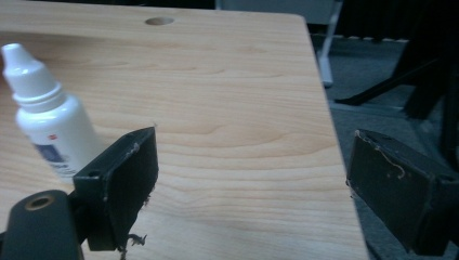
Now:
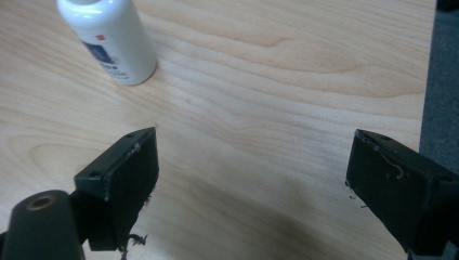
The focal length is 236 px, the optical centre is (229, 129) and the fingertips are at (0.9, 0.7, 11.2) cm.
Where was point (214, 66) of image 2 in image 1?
[162, 155]
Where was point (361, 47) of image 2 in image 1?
[280, 122]
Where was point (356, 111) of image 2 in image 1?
[290, 167]
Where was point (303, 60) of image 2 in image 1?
[237, 138]
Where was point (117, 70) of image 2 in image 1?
[67, 169]
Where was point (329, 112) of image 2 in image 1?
[268, 172]
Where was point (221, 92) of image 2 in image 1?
[169, 175]
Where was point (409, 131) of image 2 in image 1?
[337, 175]
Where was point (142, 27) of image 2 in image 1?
[95, 134]
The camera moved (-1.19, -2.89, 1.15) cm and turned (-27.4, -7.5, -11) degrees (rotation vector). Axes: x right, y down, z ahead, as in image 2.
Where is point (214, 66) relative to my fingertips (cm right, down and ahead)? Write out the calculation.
Match in image 1: (162, 155)
Lens distortion: small
Corrected for the turn = (162, 155) rotated by (27.4, 7.5, 11) degrees = (198, 28)
Shift in y = 28 − 66 = -38 px
Pixels from centre = 28 − 129 = -101 px
Depth = (focal length × move down − pixels from centre × move ahead) ÷ shift = (236 × (-2.89) − (-101) × 1.15) ÷ (-38) = (-682.04 − (-116.15)) ÷ (-38) = -565.89 ÷ (-38) = 14.9 cm
Right of the camera = (x − centre x) × depth ÷ focal length = (214 − 229) × 14.9 ÷ 236 = -0.9 cm
Down from the camera = (y − centre y) × depth ÷ focal length = (66 − 129) × 14.9 ÷ 236 = -4.0 cm
Offset = (right, down, depth) − fingertips = (-0.9, -4.0, 14.9) − (0.9, 0.7, 11.2) = (-1.8, -4.7, 3.7) cm
Would the fingertips close on that exact spot? no
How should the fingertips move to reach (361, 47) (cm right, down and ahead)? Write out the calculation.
Match in image 1: (280, 122)
Lens distortion: small
Corrected for the turn = (280, 122) rotated by (27.4, 7.5, 11) degrees = (336, 11)
Shift in y = 11 − 47 = -36 px
Pixels from centre = 11 − 129 = -118 px
Depth = (focal length × move down − pixels from centre × move ahead) ÷ shift = (236 × (-2.89) − (-118) × 1.15) ÷ (-36) = (-682.04 − (-135.7)) ÷ (-36) = -546.34 ÷ (-36) = 15.2 cm
Right of the camera ≈ 8.6 cm
Down from the camera ≈ -5.4 cm
Offset = (right, down, depth) − fingertips = (8.6, -5.4, 15.2) − (0.9, 0.7, 11.2) = (7.7, -6.1, 4.0) cm
Would the fingertips close on that exact spot? no
